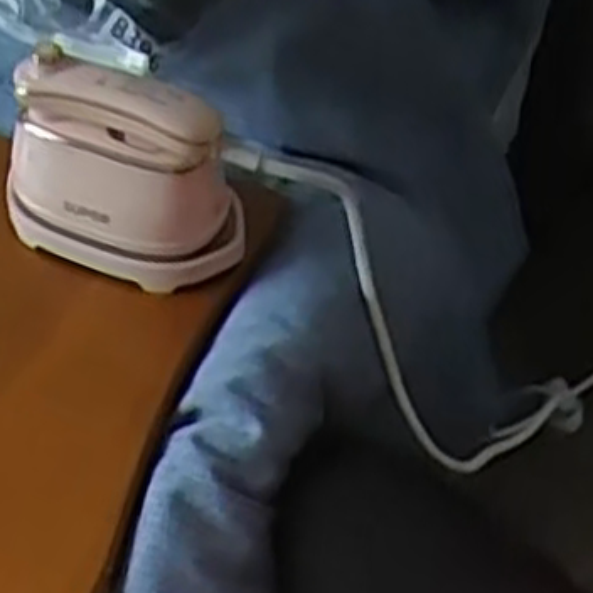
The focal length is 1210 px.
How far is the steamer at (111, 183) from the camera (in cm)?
72.8
